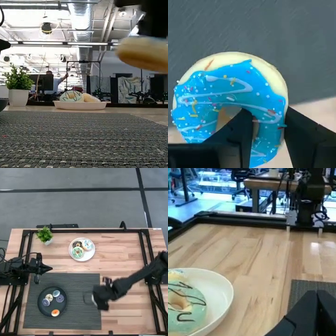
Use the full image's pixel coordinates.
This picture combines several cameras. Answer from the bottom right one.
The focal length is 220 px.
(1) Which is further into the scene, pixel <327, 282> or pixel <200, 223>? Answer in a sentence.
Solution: That's pixel <200, 223>.
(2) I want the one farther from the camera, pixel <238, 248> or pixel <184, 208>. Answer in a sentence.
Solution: Pixel <184, 208> is the more distant one.
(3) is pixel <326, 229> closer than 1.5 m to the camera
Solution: Yes.
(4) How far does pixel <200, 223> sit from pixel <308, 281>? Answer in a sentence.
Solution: I'd say 0.486 m.
